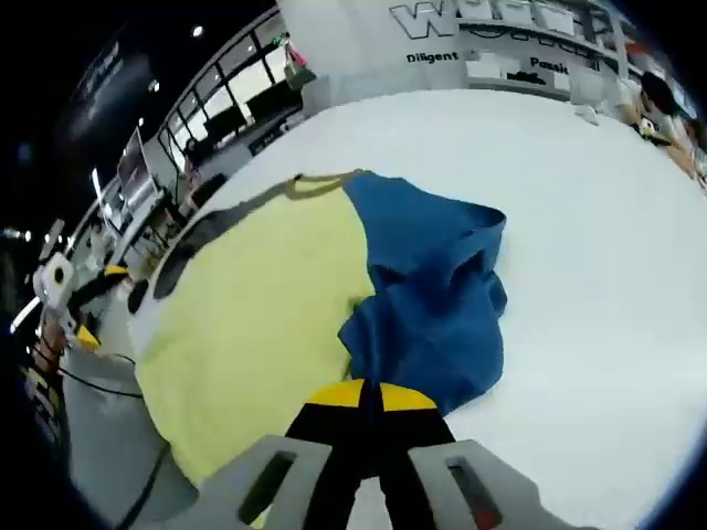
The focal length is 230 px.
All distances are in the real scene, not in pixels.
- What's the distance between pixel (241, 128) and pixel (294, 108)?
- It comes to 0.830 m.
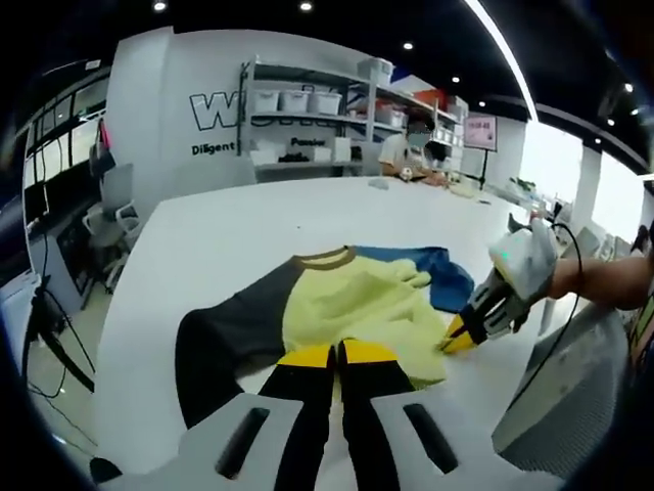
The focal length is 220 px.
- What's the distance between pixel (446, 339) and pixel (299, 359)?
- It comes to 0.247 m.
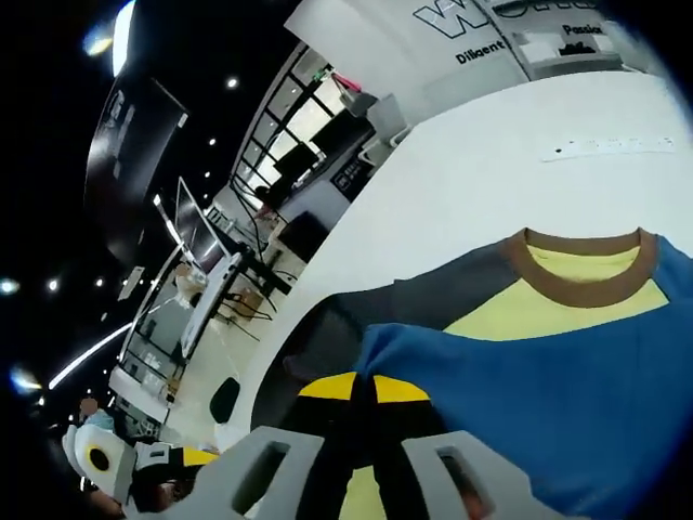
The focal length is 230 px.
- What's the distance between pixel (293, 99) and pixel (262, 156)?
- It comes to 1.809 m.
